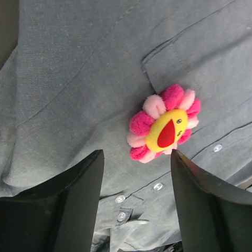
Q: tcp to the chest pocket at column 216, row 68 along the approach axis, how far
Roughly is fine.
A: 6 cm more.
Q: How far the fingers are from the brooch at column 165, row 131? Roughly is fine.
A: roughly 3 cm
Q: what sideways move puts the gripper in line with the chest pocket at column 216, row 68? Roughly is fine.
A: Best guess: 6 cm right.
